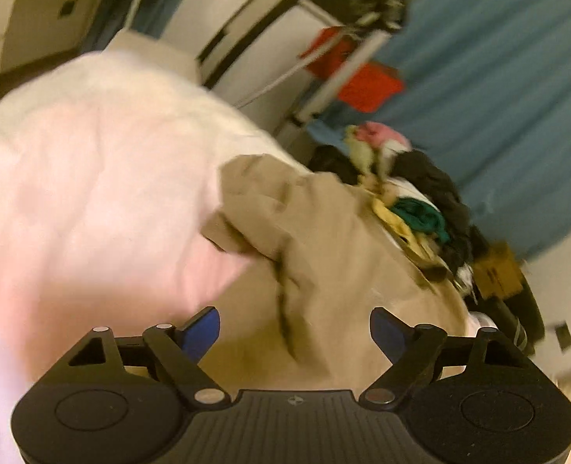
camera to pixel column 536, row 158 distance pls 108 cm
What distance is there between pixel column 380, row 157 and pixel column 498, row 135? 73 cm
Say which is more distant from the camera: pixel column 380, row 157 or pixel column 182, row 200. Pixel column 380, row 157
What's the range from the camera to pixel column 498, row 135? 112 cm
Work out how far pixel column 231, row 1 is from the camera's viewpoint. 109 cm
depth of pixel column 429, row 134 125 cm
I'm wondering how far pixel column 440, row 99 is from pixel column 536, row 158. 66 cm
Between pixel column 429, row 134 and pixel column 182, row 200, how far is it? 135 cm
